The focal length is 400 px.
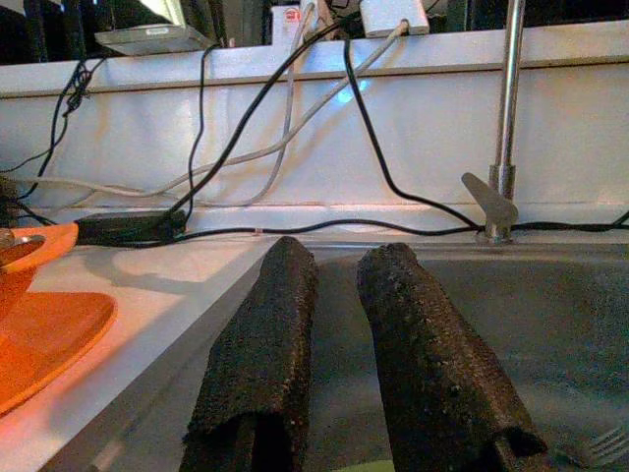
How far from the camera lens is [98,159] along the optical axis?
0.56 meters

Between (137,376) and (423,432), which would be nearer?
(423,432)

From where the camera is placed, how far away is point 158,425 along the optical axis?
0.17 metres

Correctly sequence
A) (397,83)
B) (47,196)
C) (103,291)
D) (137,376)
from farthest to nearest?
(47,196), (397,83), (103,291), (137,376)

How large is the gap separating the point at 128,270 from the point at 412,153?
0.35 metres

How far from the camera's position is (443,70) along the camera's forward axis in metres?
0.46

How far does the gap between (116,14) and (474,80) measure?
0.50 m

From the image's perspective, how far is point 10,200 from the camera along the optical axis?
566 millimetres

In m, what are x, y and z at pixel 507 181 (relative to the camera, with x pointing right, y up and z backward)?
(0.215, 0.054, -0.434)

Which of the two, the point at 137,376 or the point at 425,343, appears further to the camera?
the point at 137,376

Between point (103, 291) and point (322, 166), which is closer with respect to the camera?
point (103, 291)

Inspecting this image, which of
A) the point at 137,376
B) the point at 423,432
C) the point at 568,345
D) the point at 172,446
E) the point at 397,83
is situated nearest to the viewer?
the point at 423,432

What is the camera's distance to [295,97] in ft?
1.63

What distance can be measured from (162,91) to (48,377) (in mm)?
430

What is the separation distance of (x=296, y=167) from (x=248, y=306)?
45.8 centimetres

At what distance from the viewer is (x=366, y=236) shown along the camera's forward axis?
49.9 cm

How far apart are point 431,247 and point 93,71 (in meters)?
0.48

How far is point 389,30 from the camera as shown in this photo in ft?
1.42

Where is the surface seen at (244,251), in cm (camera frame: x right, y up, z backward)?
(-8.1, -2.5, -46.2)

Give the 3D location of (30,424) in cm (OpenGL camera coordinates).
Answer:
(-12.7, -8.8, -17.6)

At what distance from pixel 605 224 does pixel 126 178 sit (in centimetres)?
63.0

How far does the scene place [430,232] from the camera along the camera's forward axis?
49.1 centimetres

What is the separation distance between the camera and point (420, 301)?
75mm
